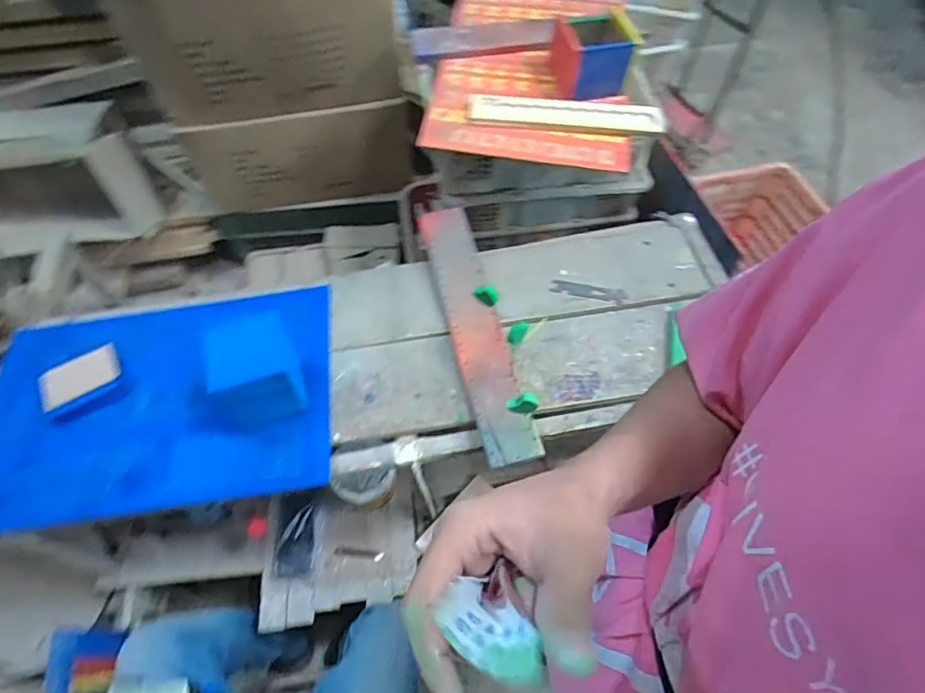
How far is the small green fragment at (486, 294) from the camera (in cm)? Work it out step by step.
Opposite edges: (476, 287), (496, 304)
True size ≈ 4.1 cm
Size in pixels = √((496 − 476)² + (304 − 287)²) = 26 px
Focal length ≈ 530 px
Distance from the camera = focal length × true size / size in pixels = 530 × 4.1 / 26 = 83.6 cm
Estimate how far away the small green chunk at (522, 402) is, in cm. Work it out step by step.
Opposite edges: (506, 403), (538, 403)
True size ≈ 4.5 cm
Size in pixels = 538 − 506 = 32 px
Distance from the camera = focal length × true size / size in pixels = 530 × 4.5 / 32 = 74.5 cm
